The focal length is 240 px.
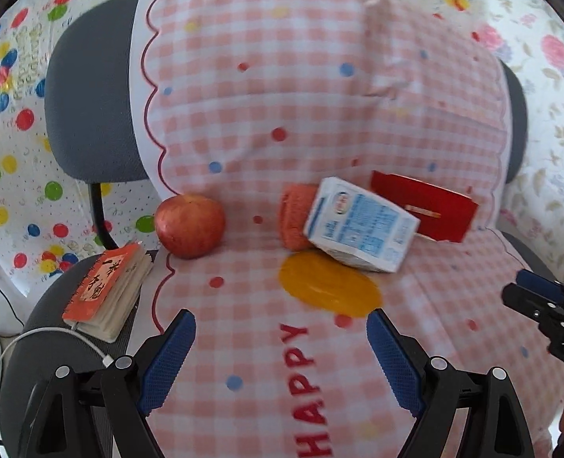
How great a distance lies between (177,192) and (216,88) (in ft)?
0.431

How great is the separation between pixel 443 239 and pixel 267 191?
0.844ft

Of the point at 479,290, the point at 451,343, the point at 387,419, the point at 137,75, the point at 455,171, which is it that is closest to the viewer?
the point at 387,419

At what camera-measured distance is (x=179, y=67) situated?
0.618 ft

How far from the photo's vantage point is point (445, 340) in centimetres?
16.4

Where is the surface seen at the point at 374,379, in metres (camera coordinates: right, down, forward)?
(0.069, 0.109, 0.142)

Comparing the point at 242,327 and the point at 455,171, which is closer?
the point at 242,327

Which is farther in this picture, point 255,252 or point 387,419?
point 255,252

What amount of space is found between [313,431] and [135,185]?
454mm

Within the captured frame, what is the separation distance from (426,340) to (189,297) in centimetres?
22.6

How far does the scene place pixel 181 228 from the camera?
23.2cm

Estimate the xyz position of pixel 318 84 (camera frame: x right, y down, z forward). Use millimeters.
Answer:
(36, -143, 205)

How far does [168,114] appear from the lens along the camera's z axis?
0.210 meters

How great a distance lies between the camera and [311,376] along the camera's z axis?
0.496ft

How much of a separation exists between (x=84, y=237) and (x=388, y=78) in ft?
1.993

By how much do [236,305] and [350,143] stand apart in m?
0.206

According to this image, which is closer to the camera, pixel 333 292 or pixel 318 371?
pixel 318 371

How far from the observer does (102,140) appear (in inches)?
8.20

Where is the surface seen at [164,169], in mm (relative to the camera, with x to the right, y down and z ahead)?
(-134, -70, 248)

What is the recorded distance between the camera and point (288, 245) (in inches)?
10.50

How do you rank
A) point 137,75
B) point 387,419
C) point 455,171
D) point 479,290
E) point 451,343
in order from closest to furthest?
point 387,419
point 451,343
point 137,75
point 479,290
point 455,171

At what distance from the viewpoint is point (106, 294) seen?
16.6 centimetres

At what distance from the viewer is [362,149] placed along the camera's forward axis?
0.262 m
